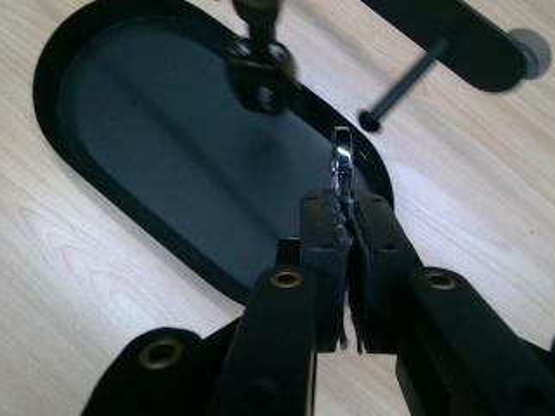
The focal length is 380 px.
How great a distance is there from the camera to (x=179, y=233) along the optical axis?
29.6 centimetres

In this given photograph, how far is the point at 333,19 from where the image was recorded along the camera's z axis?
32.3cm

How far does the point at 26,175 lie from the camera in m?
0.309

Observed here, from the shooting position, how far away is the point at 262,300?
0.223 ft

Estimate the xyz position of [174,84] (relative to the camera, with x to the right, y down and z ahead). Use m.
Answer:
(-0.083, -0.101, 0.314)

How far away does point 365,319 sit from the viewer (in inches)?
3.20

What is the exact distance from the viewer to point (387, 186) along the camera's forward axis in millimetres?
281

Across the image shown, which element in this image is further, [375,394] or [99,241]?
[99,241]

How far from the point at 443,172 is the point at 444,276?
9.98 inches

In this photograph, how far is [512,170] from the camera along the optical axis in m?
0.298

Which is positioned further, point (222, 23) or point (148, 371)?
point (222, 23)

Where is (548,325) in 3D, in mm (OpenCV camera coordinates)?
(214, 92, 277)

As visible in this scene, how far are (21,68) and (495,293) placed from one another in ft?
1.385

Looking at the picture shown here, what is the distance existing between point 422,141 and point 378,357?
6.95 inches

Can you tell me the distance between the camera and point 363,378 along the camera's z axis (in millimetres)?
276

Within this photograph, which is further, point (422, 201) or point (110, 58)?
point (110, 58)

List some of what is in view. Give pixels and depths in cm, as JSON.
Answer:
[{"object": "hook peg", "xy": [406, 82], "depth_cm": 11.0}, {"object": "tray", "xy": [151, 146], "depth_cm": 30.7}]

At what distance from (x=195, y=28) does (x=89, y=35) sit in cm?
8.5
